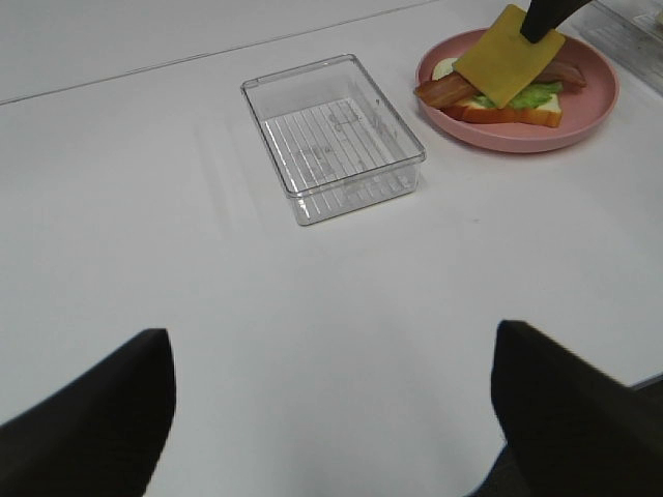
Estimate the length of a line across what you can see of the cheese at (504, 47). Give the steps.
True size ~ 6.9 cm
Opposite edges: (486, 31), (535, 76)
Size in pixels = sqrt((535 - 486)**2 + (76 - 31)**2) = 67 px
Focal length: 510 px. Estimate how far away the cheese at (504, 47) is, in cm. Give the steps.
Distance = focal length * true size / size in pixels = 510 * 6.9 / 67 = 52.5 cm
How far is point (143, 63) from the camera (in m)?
0.68
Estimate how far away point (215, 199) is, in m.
0.51
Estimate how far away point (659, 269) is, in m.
0.42
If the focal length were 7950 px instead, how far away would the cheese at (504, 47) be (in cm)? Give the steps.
Distance = focal length * true size / size in pixels = 7950 * 6.9 / 67 = 818.7 cm
